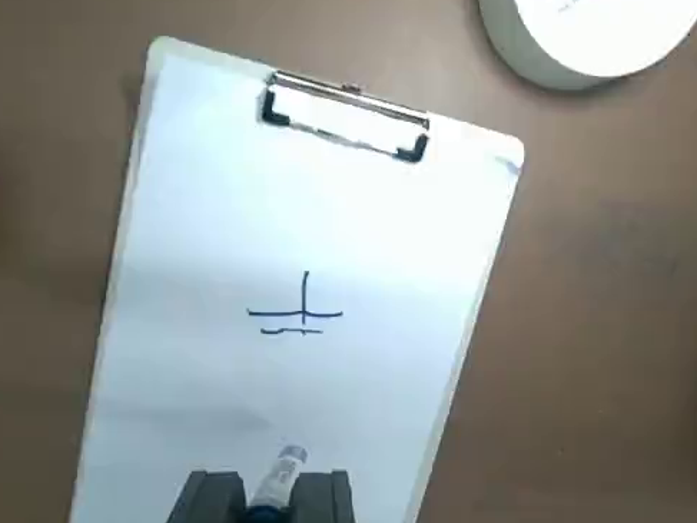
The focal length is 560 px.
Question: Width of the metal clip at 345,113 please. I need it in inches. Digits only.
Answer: 1.1

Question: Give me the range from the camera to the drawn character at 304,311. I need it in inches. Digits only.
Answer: 13.1

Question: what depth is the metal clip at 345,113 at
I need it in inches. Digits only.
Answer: 12.1

